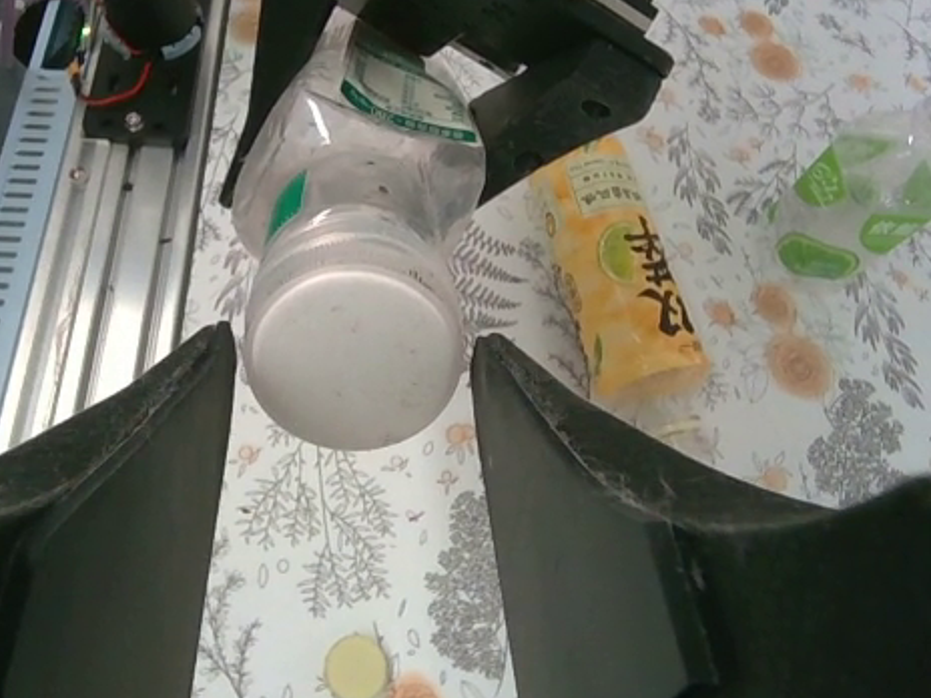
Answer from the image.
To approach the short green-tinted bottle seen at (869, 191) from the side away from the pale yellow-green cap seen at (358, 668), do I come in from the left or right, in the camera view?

right

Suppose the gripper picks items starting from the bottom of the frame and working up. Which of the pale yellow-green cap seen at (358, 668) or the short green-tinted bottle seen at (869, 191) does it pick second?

the short green-tinted bottle

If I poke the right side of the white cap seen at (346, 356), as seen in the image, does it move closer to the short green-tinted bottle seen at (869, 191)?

no

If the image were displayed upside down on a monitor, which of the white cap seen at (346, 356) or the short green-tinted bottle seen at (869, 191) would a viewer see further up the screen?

the white cap

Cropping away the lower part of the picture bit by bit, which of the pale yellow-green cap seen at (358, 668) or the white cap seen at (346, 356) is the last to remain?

the white cap

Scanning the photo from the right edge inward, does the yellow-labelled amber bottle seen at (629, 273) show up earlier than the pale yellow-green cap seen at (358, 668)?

yes

